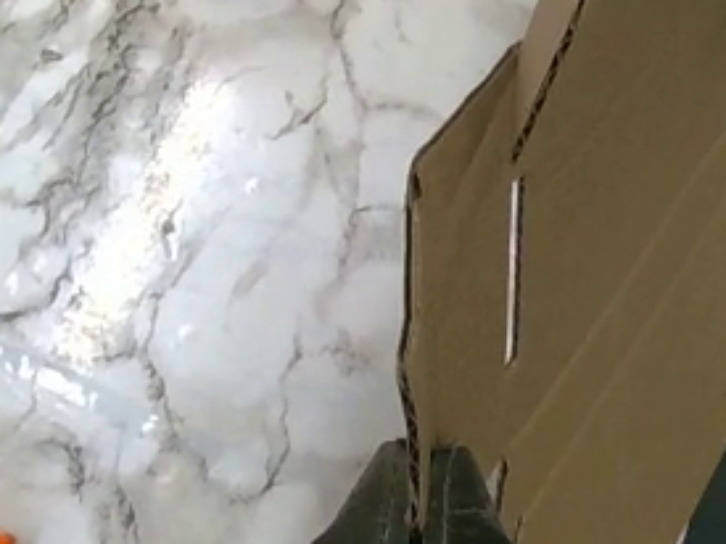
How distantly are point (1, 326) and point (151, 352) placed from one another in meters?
0.045

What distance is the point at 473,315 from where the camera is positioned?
5.73 inches

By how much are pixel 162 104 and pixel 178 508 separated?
5.43 inches

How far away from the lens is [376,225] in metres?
0.374

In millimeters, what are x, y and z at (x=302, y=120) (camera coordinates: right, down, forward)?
(-21, -54, 379)

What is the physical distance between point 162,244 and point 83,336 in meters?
0.040

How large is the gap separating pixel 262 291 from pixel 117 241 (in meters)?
0.049

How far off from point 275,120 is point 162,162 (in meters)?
0.043

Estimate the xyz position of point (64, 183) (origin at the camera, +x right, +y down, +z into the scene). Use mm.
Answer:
(-96, -28, 350)

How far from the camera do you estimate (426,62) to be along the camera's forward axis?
1.314 feet

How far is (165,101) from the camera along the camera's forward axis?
36.8cm

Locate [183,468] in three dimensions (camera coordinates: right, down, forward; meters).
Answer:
(-0.056, 0.062, 0.331)

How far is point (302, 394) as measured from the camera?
34.8 cm

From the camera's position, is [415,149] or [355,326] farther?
[415,149]

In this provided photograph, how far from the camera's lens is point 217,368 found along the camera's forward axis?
1.126ft

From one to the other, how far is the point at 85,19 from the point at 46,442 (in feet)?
0.477

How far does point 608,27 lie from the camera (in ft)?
0.507

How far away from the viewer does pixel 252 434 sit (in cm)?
33.9

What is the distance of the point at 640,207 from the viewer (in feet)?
0.675
